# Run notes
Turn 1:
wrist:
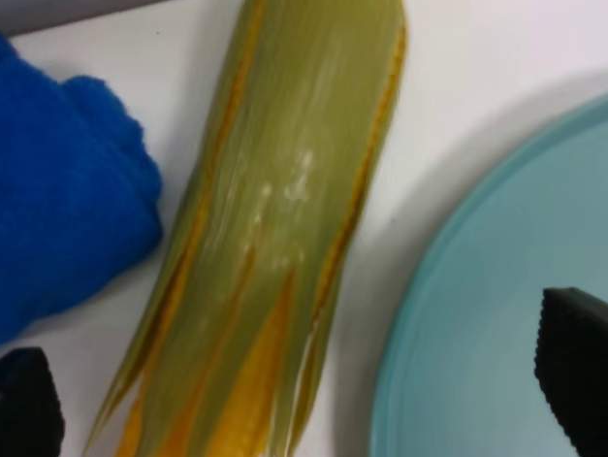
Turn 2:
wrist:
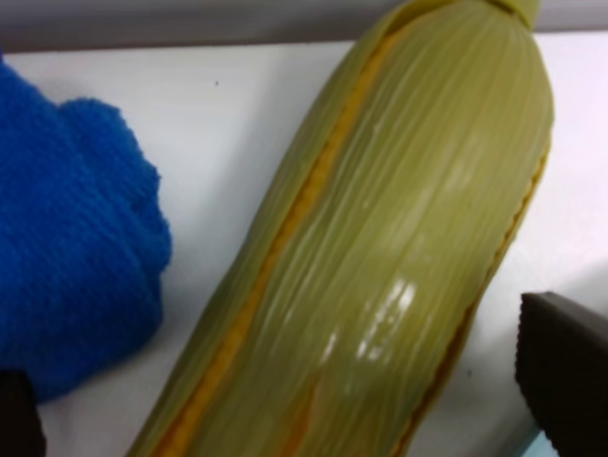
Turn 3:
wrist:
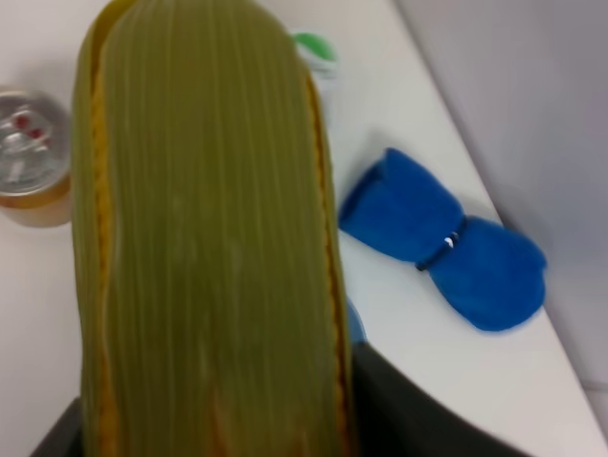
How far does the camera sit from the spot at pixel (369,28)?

18.8 inches

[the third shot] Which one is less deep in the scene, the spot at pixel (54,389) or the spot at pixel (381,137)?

the spot at pixel (54,389)

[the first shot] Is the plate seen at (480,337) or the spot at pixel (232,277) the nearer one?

the spot at pixel (232,277)

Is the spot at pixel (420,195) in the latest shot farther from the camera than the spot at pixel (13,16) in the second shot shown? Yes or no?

yes

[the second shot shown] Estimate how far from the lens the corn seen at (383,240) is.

3.8 inches

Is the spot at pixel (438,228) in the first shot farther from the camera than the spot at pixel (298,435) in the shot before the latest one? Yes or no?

yes

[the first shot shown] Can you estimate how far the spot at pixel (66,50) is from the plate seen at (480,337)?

6.4 inches

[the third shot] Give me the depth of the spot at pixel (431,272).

17.4 inches

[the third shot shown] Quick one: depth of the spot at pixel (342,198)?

17.8 inches

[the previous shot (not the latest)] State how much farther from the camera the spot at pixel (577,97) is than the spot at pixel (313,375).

2.5 inches

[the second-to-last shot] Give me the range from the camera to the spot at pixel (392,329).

3.7 inches

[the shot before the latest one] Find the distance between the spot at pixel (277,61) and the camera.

6.1 inches

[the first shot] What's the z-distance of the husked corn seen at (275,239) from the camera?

5.6 inches

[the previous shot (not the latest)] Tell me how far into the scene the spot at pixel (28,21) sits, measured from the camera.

6.3 inches

